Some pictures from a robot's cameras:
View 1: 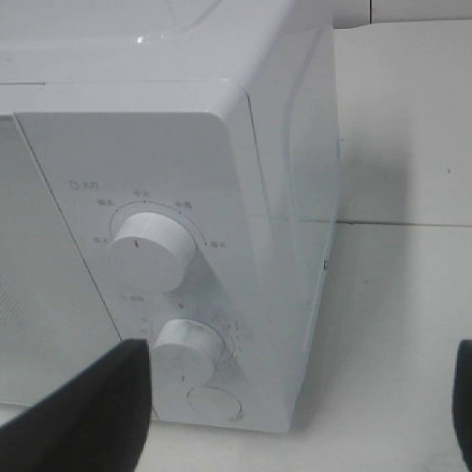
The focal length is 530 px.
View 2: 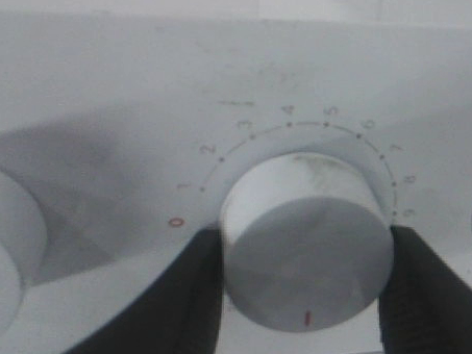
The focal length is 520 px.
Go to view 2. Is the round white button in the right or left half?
right
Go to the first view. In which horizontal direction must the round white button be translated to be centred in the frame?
right
